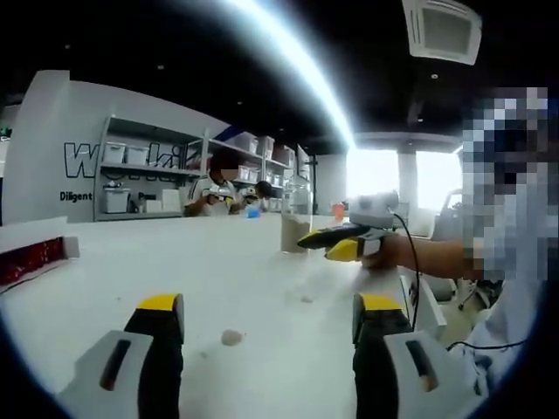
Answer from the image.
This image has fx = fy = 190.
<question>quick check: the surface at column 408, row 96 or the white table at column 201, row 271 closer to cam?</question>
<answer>The white table at column 201, row 271.</answer>
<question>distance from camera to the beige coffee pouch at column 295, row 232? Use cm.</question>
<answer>44.2 cm.</answer>
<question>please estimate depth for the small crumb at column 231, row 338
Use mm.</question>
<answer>144 mm.</answer>
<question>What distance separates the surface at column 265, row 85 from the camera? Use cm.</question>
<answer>284.6 cm.</answer>
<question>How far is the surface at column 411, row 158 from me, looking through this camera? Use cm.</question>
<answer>420.9 cm.</answer>
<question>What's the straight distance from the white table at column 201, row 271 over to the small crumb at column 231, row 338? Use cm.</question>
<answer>20.1 cm.</answer>
